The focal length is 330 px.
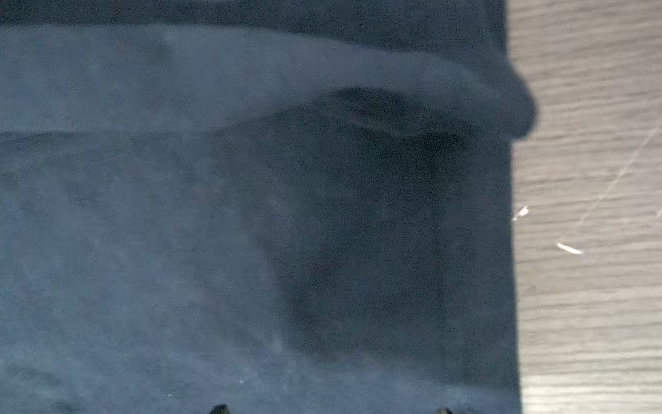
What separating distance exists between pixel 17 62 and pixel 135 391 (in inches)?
4.07

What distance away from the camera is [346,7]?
0.090 m

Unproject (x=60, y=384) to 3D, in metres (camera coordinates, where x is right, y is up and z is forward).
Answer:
(-0.100, -0.062, 0.121)

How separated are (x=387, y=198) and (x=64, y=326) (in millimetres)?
119

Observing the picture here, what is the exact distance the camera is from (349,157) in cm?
9.9

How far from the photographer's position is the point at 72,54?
0.095m

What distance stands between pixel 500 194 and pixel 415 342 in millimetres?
53

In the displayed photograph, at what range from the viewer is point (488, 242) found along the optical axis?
103mm

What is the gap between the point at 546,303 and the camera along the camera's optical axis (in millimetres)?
102

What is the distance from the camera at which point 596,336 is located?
10.1cm

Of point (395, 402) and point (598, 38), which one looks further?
point (395, 402)

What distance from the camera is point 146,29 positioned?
0.092 meters

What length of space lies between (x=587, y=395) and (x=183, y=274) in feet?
0.453

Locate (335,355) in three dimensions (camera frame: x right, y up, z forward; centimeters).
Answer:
(0.2, -4.8, 11.2)

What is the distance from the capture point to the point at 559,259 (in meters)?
0.100

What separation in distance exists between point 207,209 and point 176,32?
0.046 m

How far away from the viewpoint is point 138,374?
11.7 cm

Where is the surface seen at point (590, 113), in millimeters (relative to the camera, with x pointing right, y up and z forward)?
(73, 24, 94)

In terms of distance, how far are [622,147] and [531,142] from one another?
0.025 m
